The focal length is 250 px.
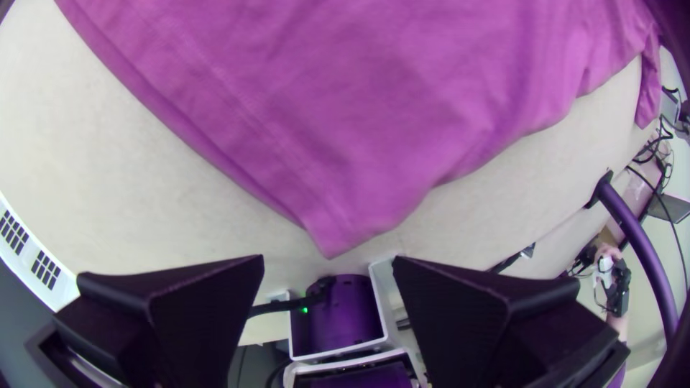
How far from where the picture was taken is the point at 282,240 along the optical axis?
141 mm

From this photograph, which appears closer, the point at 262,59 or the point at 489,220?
the point at 262,59

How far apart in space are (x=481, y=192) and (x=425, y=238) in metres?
0.049

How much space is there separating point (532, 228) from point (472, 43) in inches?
7.73

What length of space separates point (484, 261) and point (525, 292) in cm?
19.0

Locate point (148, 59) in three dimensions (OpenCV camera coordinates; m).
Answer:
(-0.069, -0.054, 0.065)

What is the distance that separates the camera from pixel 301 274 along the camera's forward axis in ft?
0.549

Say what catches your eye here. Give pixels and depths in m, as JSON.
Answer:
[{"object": "t-shirt", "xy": [338, 179], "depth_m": 0.112}]

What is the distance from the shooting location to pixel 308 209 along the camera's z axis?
0.395 ft

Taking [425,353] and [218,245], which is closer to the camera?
[425,353]

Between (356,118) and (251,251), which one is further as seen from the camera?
(251,251)

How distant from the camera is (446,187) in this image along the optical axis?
12.9 cm

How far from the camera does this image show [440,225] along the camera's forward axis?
0.494ft

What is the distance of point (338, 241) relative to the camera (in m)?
0.130

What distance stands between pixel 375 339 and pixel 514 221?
0.148 m

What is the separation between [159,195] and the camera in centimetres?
10.9

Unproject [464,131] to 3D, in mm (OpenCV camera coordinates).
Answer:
(66, -32, 103)

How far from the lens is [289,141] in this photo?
3.86 inches
